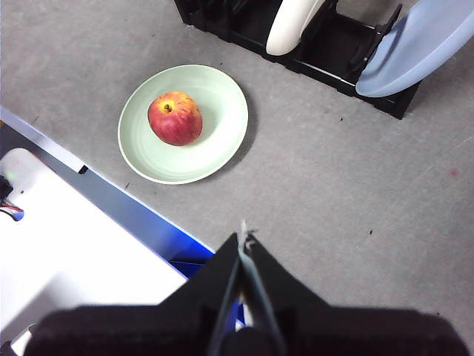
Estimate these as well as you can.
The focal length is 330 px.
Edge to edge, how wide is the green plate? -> 198 millimetres
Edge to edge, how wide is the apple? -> 68 millimetres
